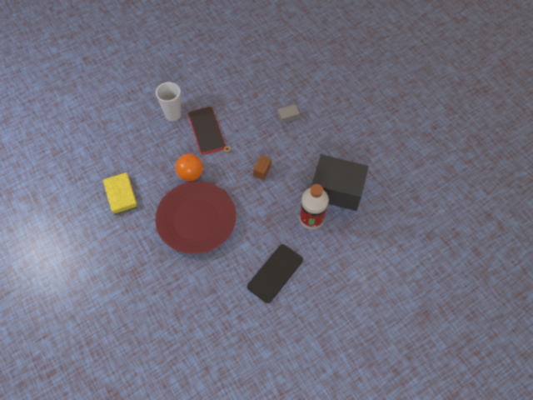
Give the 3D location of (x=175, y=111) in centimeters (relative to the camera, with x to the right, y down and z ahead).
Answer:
(-25.4, -24.7, 157.4)

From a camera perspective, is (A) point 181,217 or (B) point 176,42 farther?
(B) point 176,42

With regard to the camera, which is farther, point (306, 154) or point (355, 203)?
point (306, 154)

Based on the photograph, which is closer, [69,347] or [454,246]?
[69,347]

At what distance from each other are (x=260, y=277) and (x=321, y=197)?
0.808 feet

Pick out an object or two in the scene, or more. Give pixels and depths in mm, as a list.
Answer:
- bottle (313, 207): 1360 mm
- plate (195, 217): 1466 mm

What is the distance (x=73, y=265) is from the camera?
55.32 inches

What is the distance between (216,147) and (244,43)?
39.8 centimetres

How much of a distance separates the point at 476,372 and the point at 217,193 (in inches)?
29.84

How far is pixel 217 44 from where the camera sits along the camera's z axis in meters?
1.755

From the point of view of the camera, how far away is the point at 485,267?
55.54 inches

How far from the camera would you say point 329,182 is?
56.35 inches

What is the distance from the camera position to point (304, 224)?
4.755ft

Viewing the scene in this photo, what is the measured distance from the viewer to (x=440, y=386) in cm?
127.5

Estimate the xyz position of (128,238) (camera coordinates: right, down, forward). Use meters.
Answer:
(-0.351, 0.099, 1.441)

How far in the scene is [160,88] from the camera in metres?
1.551

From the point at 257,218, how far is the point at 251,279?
0.560 feet

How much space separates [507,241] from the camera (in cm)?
144.6
